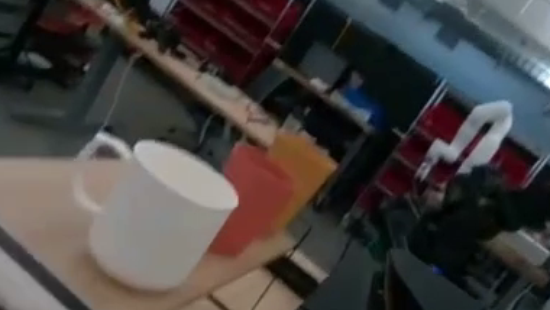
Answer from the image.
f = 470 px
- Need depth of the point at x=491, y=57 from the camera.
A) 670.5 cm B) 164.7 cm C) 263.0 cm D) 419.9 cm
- D) 419.9 cm
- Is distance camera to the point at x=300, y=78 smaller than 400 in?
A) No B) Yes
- B) Yes
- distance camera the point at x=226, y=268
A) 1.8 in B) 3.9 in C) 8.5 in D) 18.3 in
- D) 18.3 in
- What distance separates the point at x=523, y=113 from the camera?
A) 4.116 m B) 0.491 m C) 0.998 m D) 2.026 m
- A) 4.116 m
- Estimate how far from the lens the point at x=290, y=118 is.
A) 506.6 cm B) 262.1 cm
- B) 262.1 cm
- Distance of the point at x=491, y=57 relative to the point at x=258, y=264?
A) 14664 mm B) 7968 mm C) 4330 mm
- C) 4330 mm
